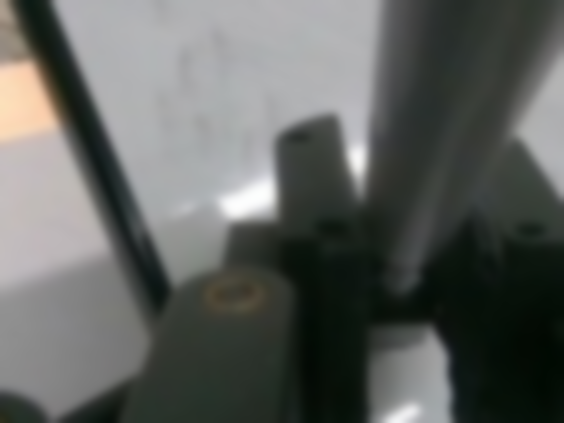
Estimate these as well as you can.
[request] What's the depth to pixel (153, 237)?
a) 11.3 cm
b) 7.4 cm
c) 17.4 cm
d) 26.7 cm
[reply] a) 11.3 cm
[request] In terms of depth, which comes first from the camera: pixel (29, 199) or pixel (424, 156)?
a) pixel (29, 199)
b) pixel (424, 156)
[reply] b) pixel (424, 156)
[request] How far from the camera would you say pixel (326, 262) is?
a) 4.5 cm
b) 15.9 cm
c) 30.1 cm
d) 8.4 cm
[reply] d) 8.4 cm
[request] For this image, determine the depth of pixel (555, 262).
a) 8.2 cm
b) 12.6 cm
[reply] a) 8.2 cm
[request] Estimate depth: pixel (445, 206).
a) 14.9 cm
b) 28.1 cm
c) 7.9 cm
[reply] c) 7.9 cm
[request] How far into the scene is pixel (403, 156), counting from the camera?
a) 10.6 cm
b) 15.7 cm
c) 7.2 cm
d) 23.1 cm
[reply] c) 7.2 cm
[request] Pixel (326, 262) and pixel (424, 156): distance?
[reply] 1.9 cm
